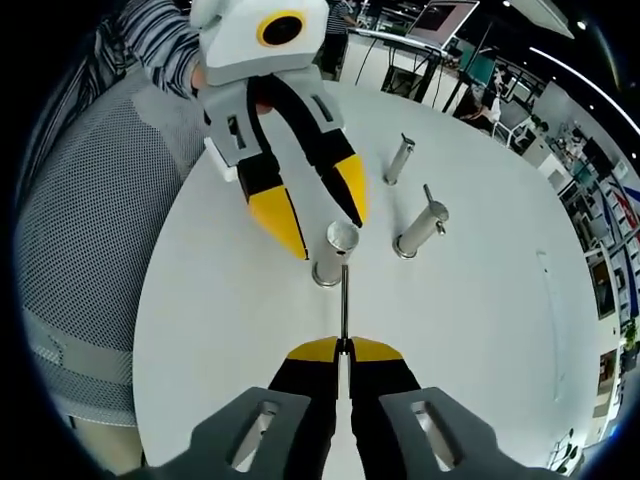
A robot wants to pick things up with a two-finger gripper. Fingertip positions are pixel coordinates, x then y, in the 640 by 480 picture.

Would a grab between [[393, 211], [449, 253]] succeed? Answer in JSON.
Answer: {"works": true}

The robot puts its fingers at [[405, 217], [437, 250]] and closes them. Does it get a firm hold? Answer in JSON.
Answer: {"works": true}

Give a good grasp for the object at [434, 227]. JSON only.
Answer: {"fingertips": [[401, 224], [441, 239]]}

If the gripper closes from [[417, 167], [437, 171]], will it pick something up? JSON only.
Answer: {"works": false, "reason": "misses"}

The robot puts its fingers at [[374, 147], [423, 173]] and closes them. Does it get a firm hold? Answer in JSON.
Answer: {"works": true}

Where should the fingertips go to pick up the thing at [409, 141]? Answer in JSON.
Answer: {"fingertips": [[384, 155], [413, 167]]}

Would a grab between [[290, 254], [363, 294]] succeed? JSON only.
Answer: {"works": true}

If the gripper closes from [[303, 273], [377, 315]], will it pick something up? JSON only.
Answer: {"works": false, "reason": "slips"}

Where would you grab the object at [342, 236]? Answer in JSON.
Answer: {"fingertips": [[300, 280], [371, 253]]}

